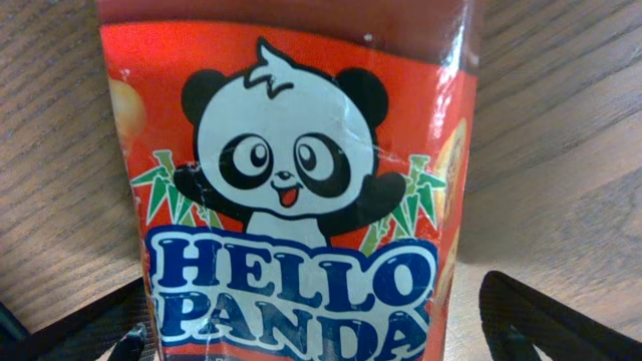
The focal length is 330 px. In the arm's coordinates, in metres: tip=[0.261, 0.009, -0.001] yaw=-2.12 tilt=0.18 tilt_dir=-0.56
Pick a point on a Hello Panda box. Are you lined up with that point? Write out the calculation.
Hello Panda box: at (293, 101)
Going straight down, the gripper lands at: (317, 274)
Offset right in the image ≈ -0.004 m
Offset up in the image ≈ 0.056 m
Image right, in the arm's axes = (cos(yaw), sin(yaw)) = (cos(-2.12), sin(-2.12)) = (-0.522, -0.853)
Image up, in the arm's axes = (-sin(yaw), cos(yaw)) = (0.853, -0.522)
Move = offset right × image right + offset up × image up = -0.004 × (-0.522, -0.853) + 0.056 × (0.853, -0.522) = (0.050, -0.026) m
Target = tip + move = (0.261, 0.009) + (0.050, -0.026) = (0.311, -0.017) m
Length of the move = √(0.050² + (-0.026)²) = 0.056 m
Lined up (within 0.02 m)? 0.056 ≥ 0.02, so no
